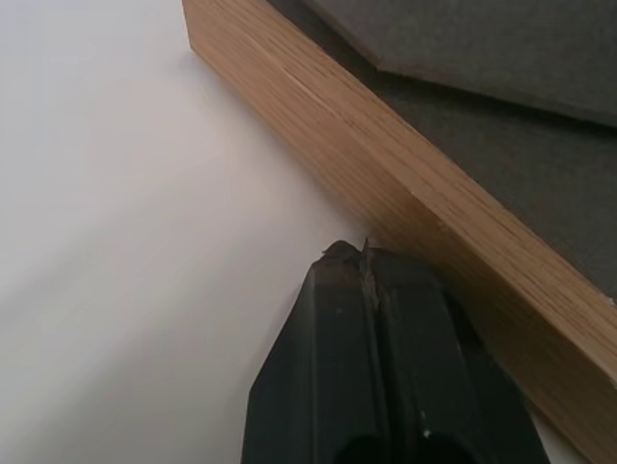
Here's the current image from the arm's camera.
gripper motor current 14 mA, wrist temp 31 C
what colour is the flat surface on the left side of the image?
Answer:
White or pale grey
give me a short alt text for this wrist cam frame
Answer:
Dark gripper by a wooden edge
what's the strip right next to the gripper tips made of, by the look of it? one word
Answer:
Wood
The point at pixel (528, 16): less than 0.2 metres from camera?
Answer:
yes
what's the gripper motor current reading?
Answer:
14 mA
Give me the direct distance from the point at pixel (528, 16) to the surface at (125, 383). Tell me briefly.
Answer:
Estimated: 0.098 metres.
